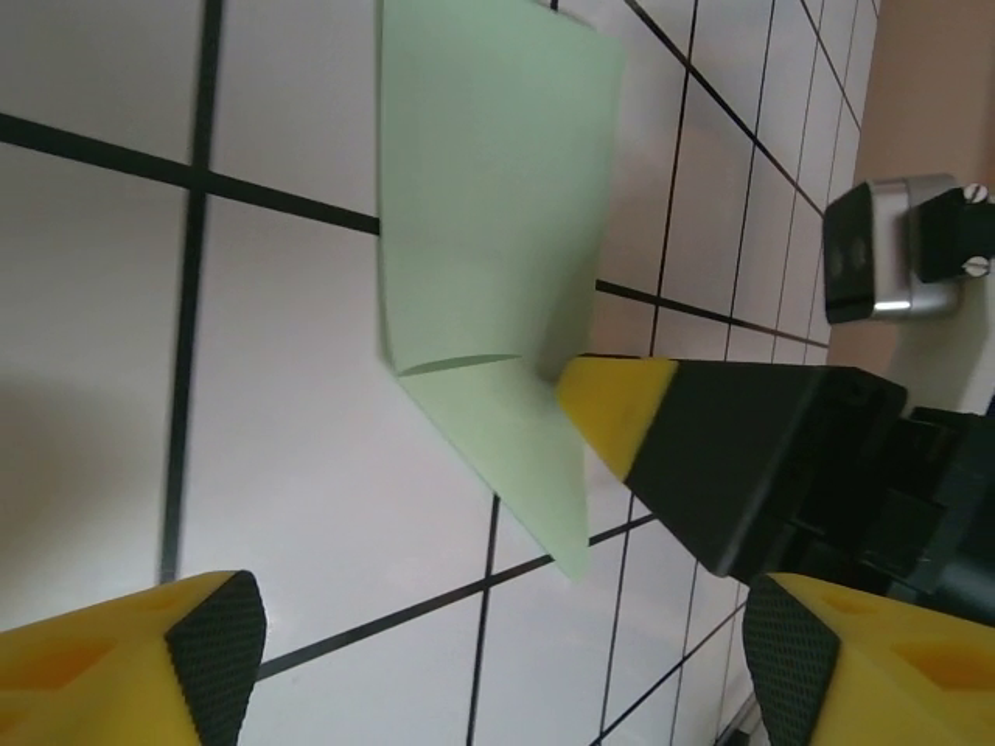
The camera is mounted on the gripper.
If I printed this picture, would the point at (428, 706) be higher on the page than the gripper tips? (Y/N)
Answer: N.
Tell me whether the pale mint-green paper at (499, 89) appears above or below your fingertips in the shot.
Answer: Above.
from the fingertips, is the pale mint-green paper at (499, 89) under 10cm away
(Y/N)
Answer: N.
